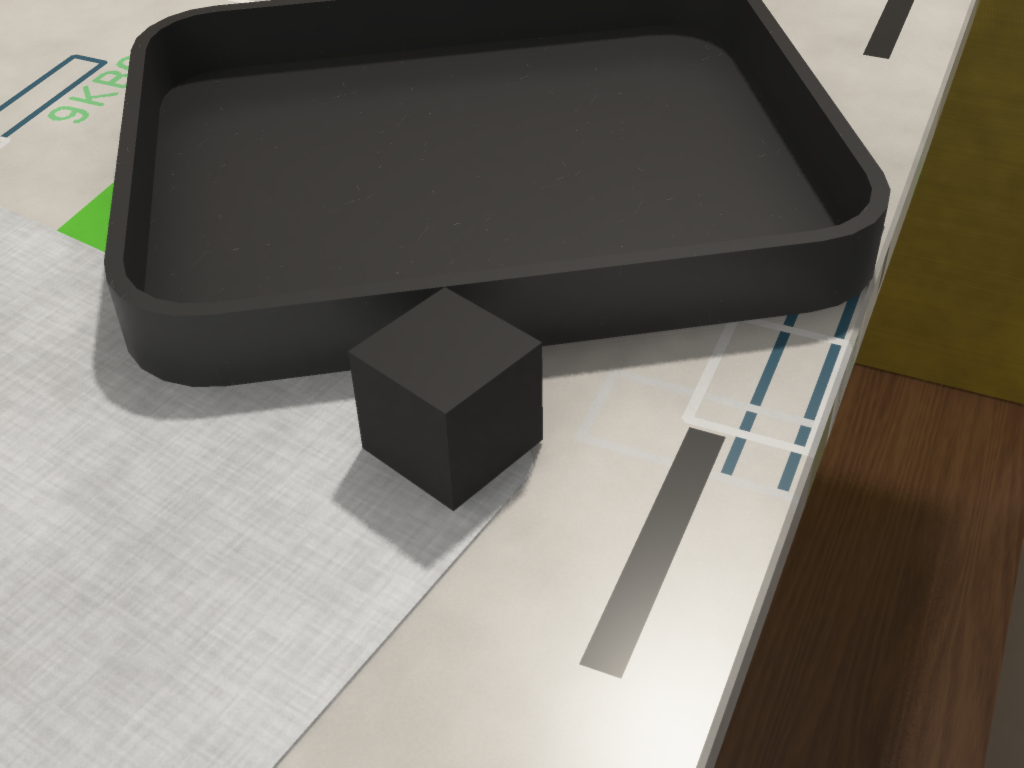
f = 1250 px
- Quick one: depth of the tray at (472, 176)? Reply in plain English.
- 53.4 cm, roughly.
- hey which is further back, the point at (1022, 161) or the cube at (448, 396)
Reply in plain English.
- the point at (1022, 161)
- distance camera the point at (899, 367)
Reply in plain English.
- I'd say 160.4 cm.
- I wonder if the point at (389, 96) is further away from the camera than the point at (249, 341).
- yes
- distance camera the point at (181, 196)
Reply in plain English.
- Close to 52.8 cm.
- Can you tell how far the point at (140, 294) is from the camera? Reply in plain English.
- Depth: 43.1 cm.
